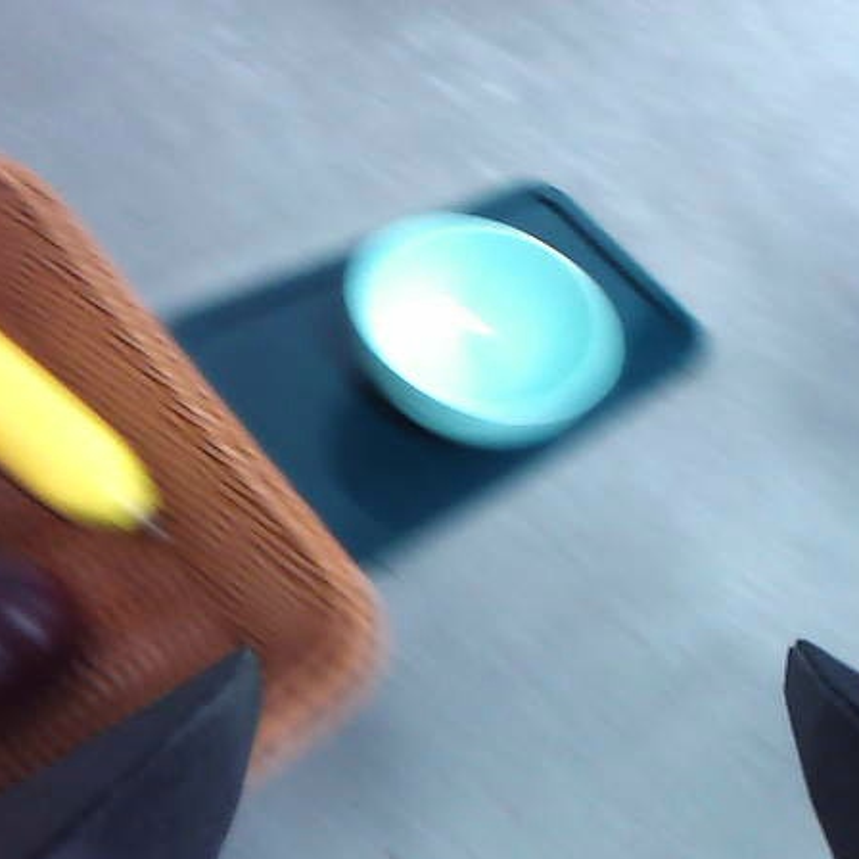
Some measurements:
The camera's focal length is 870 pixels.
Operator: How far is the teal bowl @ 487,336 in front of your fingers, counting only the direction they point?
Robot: 348 millimetres.
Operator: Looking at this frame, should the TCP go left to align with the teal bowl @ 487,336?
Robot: Yes.
